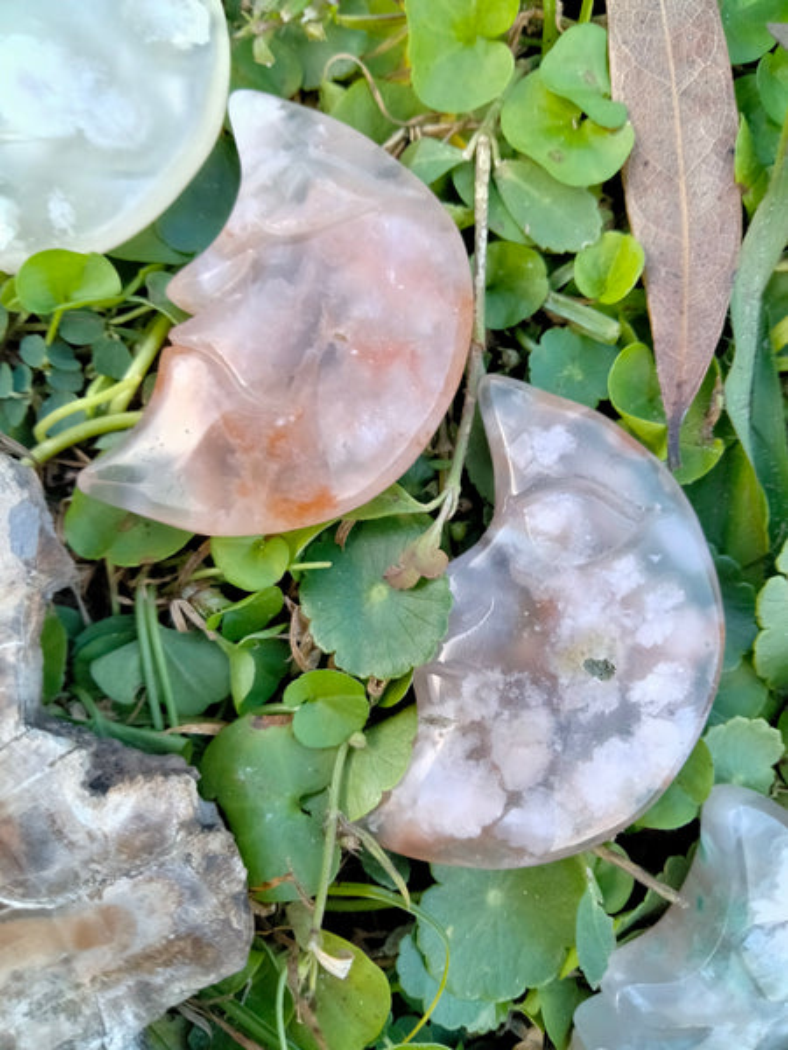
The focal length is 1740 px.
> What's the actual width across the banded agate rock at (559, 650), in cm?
Approximately 2.8 cm.
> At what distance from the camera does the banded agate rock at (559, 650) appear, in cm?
Approximately 17.9 cm.
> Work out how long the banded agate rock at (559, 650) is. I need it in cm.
Probably 4.7 cm.
